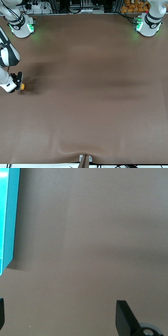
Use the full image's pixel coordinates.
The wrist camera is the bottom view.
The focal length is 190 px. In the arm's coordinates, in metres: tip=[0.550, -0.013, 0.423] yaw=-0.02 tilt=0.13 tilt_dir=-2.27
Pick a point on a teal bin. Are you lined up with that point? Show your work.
Teal bin: pixel (9, 217)
Going straight down, the gripper lands at: (80, 232)
Offset right in the image ≈ -0.195 m
Offset up in the image ≈ 0.052 m
Image right, in the arm's axes = (cos(yaw), sin(yaw)) = (cos(-0.02), sin(-0.02)) = (1.000, -0.020)
Image up, in the arm's axes = (-sin(yaw), cos(yaw)) = (0.020, 1.000)
Move = offset right × image right + offset up × image up = -0.195 × (1.000, -0.020) + 0.052 × (0.020, 1.000) = (-0.194, 0.056) m
Goal = tip + move = (0.550, -0.013) + (-0.194, 0.056) = (0.356, 0.043) m
Distance to move = √((-0.194)² + 0.056²) = 0.202 m
Lined up (within 0.02 m)? 0.202 ≥ 0.02, so no
